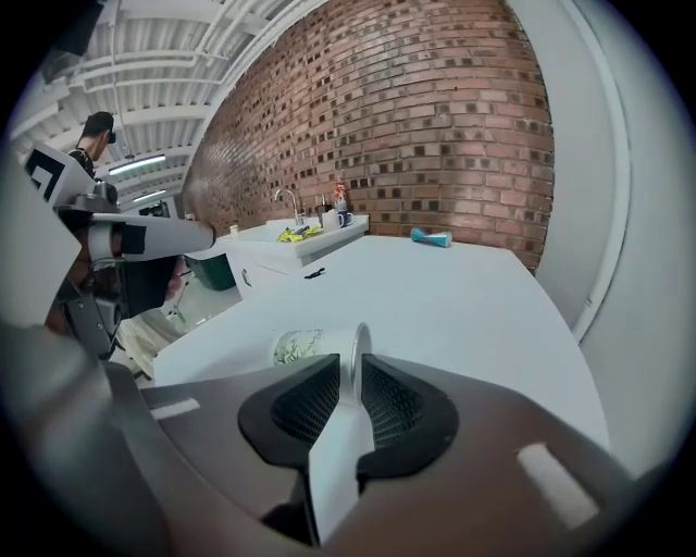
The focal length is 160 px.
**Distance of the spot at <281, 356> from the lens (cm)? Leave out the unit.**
13.6

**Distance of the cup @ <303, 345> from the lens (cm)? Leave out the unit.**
13.5

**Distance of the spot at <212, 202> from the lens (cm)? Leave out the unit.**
215.5

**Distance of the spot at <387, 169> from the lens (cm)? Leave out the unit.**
67.4

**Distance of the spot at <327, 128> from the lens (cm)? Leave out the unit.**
72.2

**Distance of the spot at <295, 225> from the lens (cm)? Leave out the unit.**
108.1

